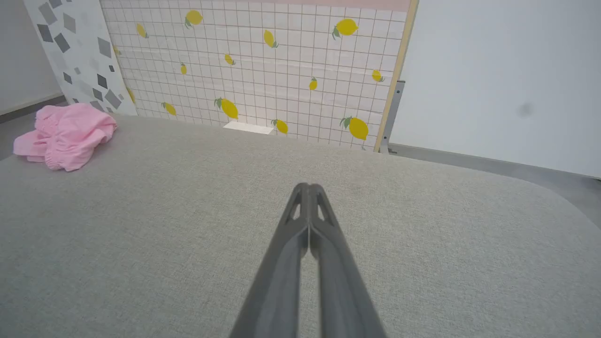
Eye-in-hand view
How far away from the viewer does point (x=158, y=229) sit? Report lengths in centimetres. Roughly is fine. About 28 centimetres
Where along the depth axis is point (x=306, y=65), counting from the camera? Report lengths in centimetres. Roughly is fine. About 88 centimetres
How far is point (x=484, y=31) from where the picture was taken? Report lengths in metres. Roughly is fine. About 0.82 metres
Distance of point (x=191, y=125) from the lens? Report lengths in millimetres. About 538 millimetres
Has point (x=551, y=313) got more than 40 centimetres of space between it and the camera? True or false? False
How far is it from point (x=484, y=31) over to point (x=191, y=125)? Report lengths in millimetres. About 1054 millimetres
